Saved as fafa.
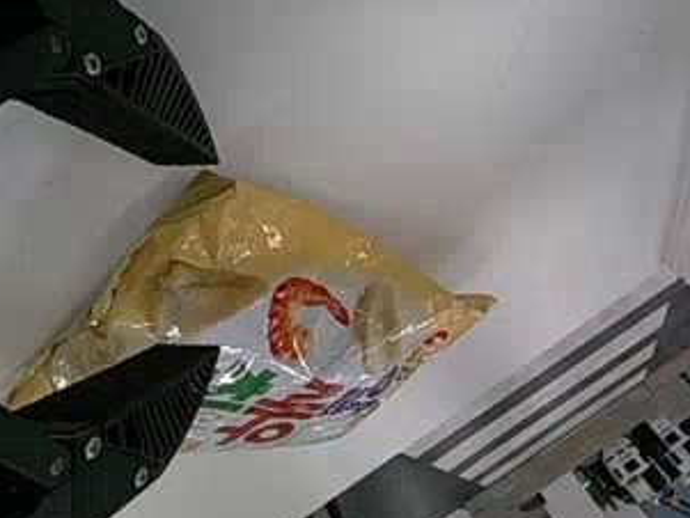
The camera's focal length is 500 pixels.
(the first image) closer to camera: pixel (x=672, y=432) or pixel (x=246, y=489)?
Pixel (x=246, y=489).
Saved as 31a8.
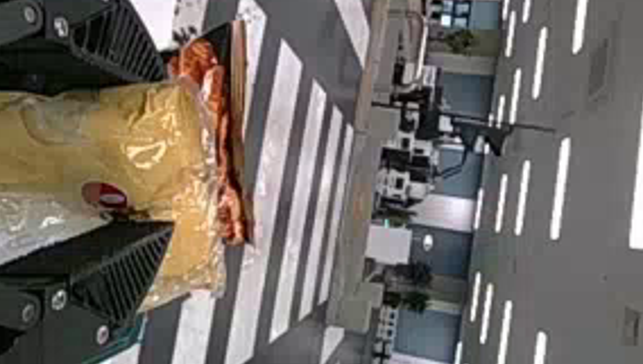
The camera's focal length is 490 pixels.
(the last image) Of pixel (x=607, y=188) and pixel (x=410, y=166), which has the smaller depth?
Pixel (x=607, y=188).
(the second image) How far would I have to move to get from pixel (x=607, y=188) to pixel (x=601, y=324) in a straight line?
About 121.8 centimetres.
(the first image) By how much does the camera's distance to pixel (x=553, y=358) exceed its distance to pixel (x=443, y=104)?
About 306.1 centimetres.
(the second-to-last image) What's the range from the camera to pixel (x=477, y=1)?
About 22.6 centimetres.
